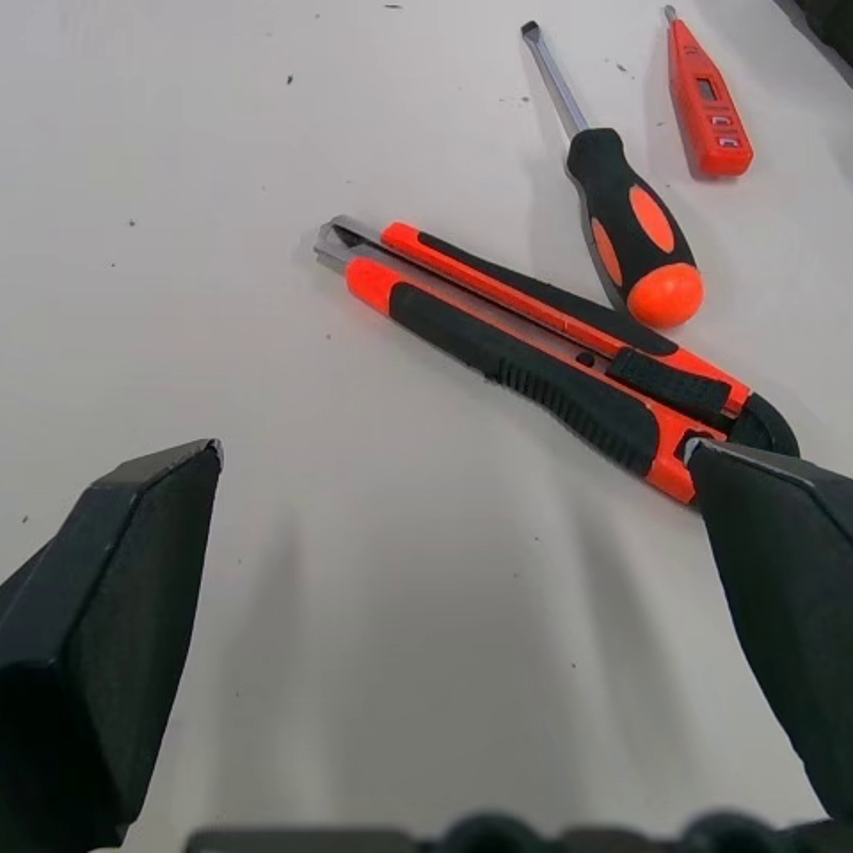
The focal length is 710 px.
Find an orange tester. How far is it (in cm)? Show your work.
Pixel: (717, 141)
Opposite edges: (676, 100), (724, 82)
Span in the image = sqrt((724 - 676)**2 + (100 - 82)**2) = 51 px
True span ~ 1.8 cm
Distance from the camera = focal length * true span / span in the image = 710 * 1.8 / 51 = 25.1 cm
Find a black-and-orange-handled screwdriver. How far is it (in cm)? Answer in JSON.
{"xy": [645, 258], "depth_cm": 20.3}
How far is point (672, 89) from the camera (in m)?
0.269
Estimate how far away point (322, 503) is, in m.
0.183
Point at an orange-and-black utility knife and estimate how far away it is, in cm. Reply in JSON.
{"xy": [615, 381], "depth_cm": 18.7}
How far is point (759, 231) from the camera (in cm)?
23.3
